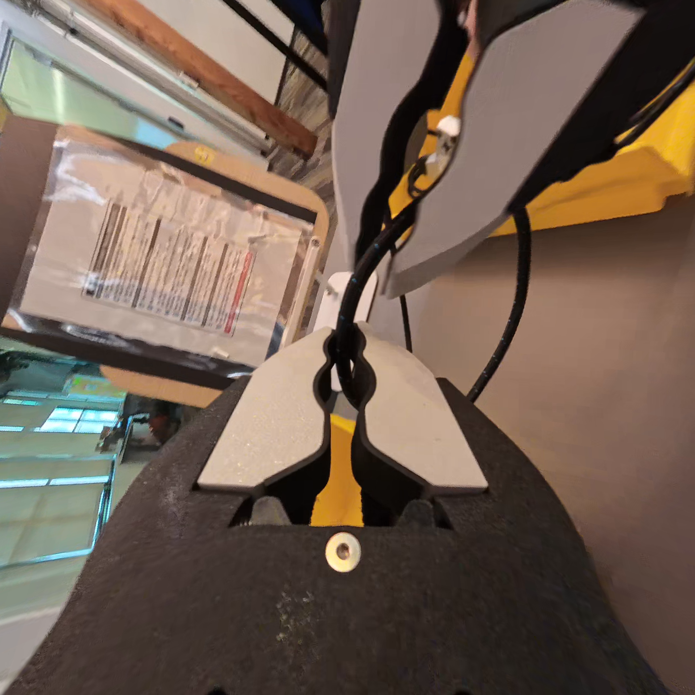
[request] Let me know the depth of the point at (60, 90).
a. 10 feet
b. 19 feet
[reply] a
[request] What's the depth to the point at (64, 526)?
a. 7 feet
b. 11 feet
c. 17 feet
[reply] b
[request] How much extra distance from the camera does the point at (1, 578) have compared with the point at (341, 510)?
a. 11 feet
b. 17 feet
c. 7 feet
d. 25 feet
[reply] c
